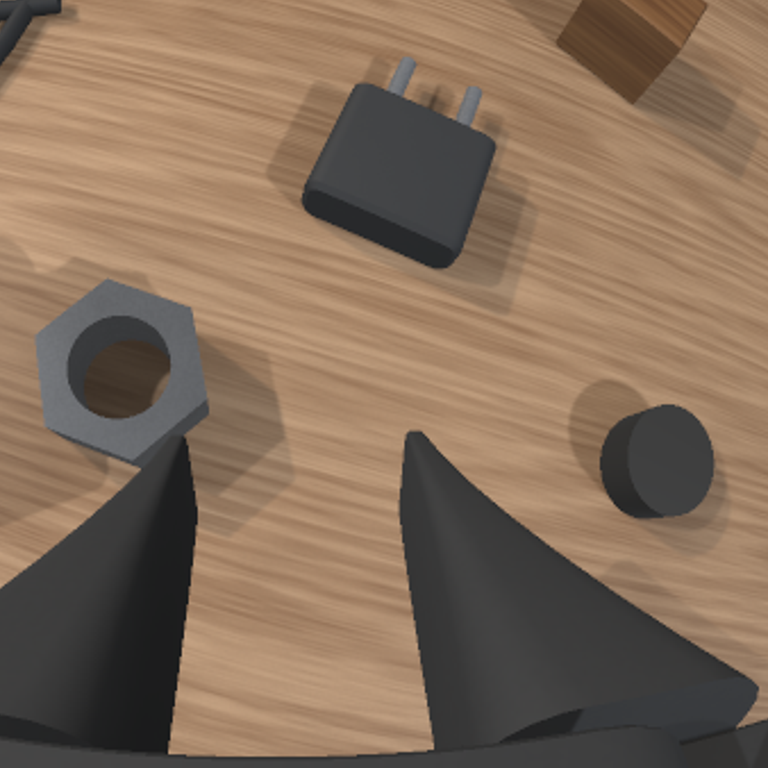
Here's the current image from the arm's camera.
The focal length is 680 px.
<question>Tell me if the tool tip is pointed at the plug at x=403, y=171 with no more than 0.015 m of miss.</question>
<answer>no</answer>
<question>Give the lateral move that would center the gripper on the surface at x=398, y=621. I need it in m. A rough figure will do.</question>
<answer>right: 0.02 m</answer>
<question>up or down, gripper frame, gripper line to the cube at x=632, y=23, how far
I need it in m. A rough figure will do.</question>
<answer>up: 0.06 m</answer>
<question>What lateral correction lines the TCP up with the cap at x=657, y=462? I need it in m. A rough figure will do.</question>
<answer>right: 0.08 m</answer>
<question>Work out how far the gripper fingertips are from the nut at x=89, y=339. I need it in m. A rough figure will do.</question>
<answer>around 0.07 m</answer>
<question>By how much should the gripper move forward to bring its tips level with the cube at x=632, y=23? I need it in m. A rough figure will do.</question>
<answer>around 0.12 m</answer>
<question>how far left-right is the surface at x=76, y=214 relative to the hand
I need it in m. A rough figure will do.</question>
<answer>left: 0.05 m</answer>
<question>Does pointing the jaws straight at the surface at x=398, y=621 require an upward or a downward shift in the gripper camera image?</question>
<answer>down</answer>
